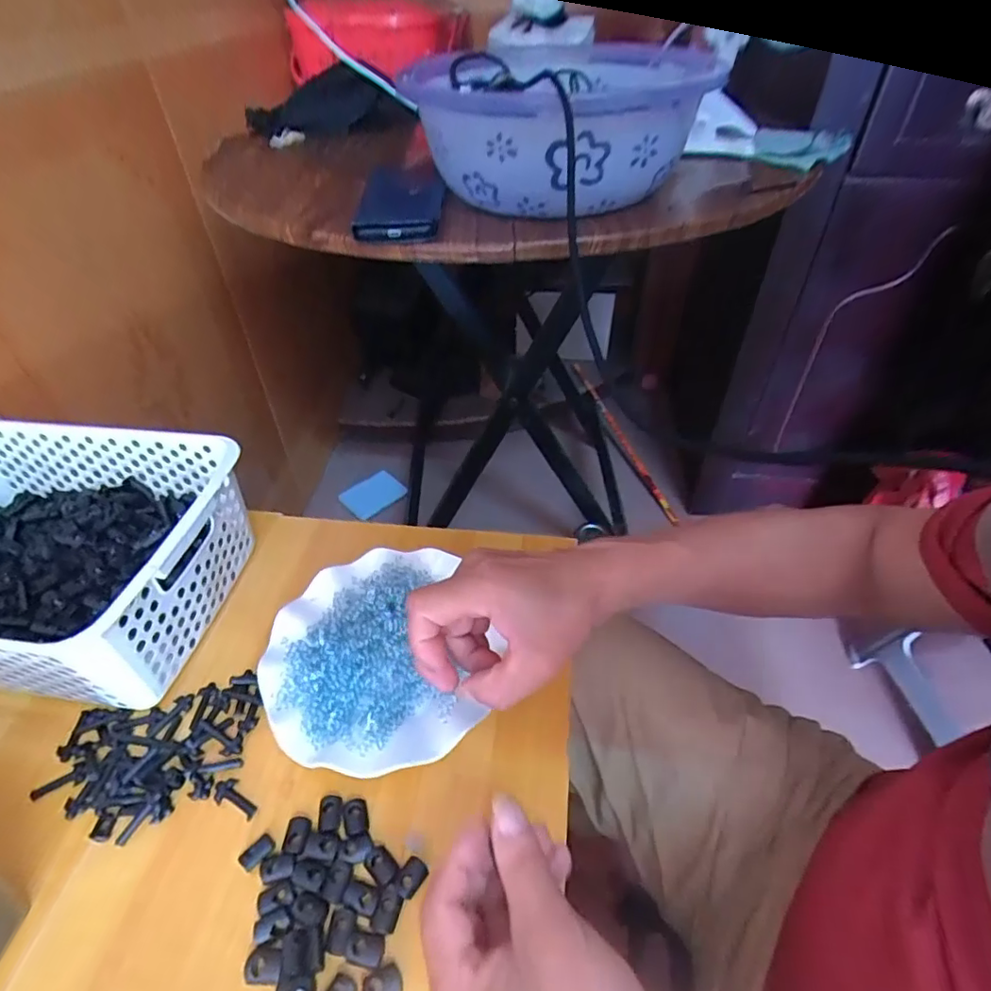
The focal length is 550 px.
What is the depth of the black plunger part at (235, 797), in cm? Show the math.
Opposite edges: (215, 786), (257, 808)
Actual size ≈ 3.1 cm
Size in pixels = √((257 − 215)² + (808 − 786)²) = 47 px
Depth = focal length × actual size / size in pixels = 550 × 3.1 / 47 = 36.3 cm
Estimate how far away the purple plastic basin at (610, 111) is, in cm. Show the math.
Opposite edges: (402, 93), (729, 69)
Actual size ≈ 30.8 cm
Size in pixels = √((729 − 402)² + (93 − 69)²) = 328 px
Depth = focal length × actual size / size in pixels = 550 × 30.8 / 328 = 51.6 cm
